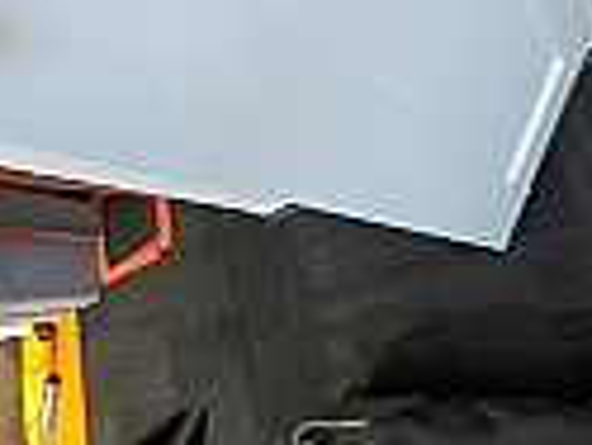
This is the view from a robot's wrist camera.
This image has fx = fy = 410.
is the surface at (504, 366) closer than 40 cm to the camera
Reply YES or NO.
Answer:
NO
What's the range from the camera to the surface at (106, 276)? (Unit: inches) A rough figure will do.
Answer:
Looks like 65 in.
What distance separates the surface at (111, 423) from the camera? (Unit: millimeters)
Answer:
It's roughly 1558 mm from the lens.
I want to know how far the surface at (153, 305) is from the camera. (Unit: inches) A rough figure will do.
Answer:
That's 58 in.
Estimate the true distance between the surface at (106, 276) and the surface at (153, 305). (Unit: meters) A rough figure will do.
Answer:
Around 0.33 m.
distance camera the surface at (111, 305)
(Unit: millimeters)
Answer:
The depth is 1646 mm.
